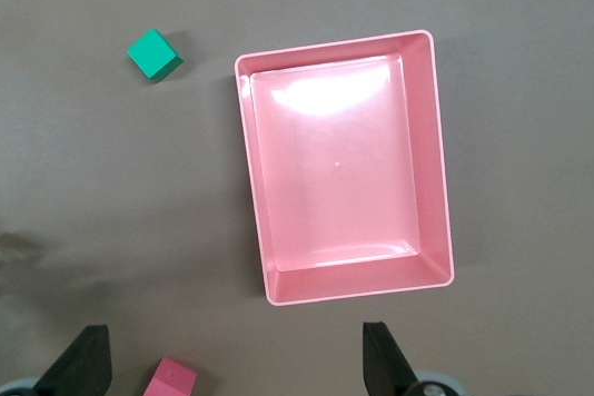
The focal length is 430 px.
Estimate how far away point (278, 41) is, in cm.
61.4
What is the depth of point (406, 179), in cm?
62.8
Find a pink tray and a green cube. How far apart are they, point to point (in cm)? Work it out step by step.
Pink tray: at (343, 116), depth ≈ 62.1 cm
Green cube: at (152, 53), depth ≈ 57.7 cm
Difference across the image ≈ 27.5 cm
Depth difference = 62.1 - 57.7 = 4.4 cm
Total distance = √(difference across the image² + depth difference²) = √(27.5² + 4.4²) = 27.8 cm
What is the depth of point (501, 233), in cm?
63.4
